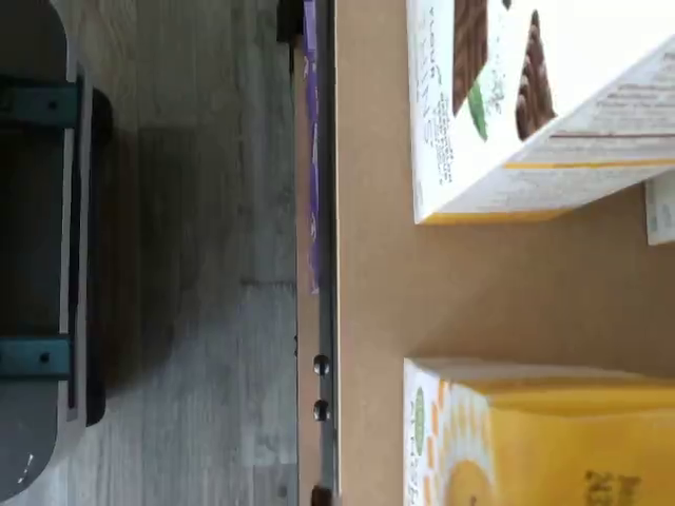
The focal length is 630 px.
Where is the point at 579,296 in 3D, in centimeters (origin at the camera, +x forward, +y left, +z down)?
(25.1, -9.1, 1.3)

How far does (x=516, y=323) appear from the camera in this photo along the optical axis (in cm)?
24.7

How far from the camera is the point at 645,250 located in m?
0.255

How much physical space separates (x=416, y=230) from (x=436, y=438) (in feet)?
0.314

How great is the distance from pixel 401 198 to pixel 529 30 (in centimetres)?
12.5

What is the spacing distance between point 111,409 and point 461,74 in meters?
0.875

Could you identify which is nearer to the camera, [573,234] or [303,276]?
[573,234]

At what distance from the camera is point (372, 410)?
0.784 ft

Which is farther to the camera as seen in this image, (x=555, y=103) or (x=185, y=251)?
(x=185, y=251)

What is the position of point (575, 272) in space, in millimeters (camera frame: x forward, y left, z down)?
(251, -90, 3)

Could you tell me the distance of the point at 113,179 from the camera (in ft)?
3.131

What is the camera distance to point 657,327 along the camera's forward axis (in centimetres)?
25.2

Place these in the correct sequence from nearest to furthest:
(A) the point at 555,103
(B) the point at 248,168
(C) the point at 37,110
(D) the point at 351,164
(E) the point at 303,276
1. (A) the point at 555,103
2. (D) the point at 351,164
3. (C) the point at 37,110
4. (E) the point at 303,276
5. (B) the point at 248,168

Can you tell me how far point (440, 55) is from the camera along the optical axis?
0.634 ft

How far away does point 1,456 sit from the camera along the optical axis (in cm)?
59.3

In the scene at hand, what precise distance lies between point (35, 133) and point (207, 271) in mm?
372

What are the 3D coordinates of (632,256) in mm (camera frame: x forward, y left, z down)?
(254, -113, -3)

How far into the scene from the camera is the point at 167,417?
0.929 m

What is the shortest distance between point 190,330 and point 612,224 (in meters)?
0.777

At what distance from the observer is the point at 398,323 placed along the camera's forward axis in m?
0.243

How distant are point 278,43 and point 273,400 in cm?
55.0

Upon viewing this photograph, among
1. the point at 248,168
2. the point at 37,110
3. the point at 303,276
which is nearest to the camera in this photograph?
the point at 37,110

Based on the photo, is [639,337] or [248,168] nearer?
[639,337]
